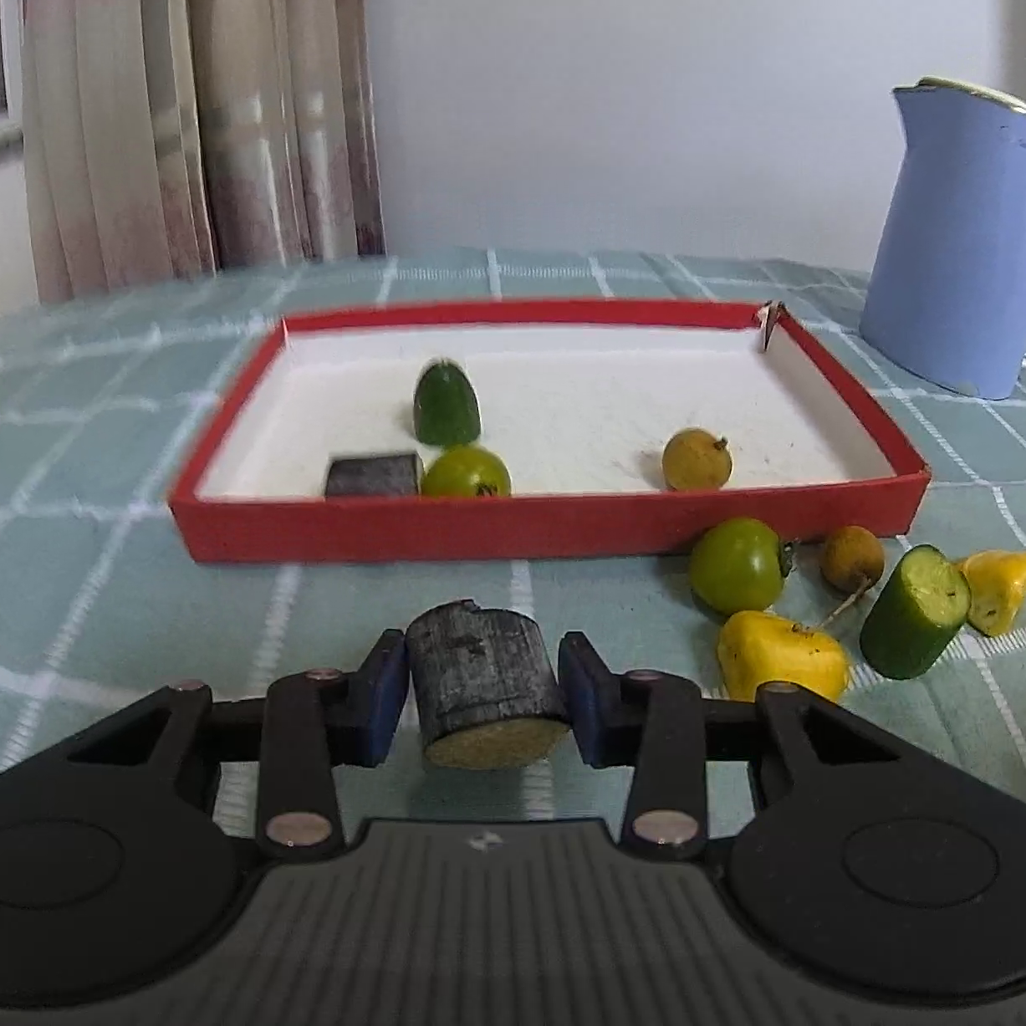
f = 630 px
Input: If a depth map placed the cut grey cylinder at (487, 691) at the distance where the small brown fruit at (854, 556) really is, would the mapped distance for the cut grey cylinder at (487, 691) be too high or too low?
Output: Too high.
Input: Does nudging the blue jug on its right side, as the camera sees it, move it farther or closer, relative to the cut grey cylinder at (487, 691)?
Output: Closer.
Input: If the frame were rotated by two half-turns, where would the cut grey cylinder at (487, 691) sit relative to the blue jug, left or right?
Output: Left.
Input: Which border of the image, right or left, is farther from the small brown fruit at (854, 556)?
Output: Left.
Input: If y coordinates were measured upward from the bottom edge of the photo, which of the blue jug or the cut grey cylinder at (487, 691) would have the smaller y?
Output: The cut grey cylinder.
